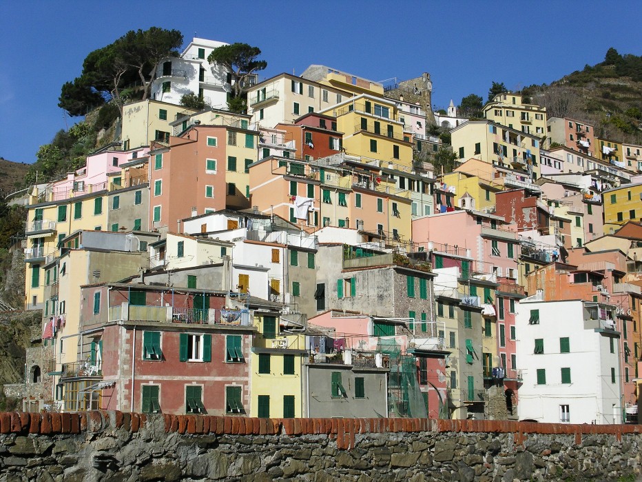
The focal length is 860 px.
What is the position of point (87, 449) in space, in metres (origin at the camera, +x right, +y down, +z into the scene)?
(-2.83, 2.53, 10.48)

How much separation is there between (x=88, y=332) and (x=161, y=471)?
1204 inches

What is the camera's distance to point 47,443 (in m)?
10.1

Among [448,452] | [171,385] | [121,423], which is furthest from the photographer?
[171,385]

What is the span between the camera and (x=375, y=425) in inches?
562

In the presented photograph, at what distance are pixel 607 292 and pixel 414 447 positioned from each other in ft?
186

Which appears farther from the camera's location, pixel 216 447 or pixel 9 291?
pixel 9 291

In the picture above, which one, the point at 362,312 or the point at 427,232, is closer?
the point at 362,312

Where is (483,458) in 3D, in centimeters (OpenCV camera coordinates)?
(309, 414, 1644)

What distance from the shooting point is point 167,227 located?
6344 cm

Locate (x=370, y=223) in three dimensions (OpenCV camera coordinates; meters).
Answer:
(4.01, -1.44, 69.25)

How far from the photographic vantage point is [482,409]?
54.5 meters

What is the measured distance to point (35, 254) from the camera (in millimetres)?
70625

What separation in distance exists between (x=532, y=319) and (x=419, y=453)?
153 ft

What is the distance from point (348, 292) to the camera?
5334cm

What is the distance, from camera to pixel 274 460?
12.5 meters

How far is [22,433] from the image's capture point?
32.4 feet

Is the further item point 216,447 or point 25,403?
point 25,403

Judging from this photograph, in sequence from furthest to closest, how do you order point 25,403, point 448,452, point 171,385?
1. point 25,403
2. point 171,385
3. point 448,452

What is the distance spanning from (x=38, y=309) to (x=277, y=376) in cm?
3168

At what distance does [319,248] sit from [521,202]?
30.2 meters

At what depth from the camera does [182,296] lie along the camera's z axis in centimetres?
4238

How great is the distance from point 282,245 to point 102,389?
19433 mm
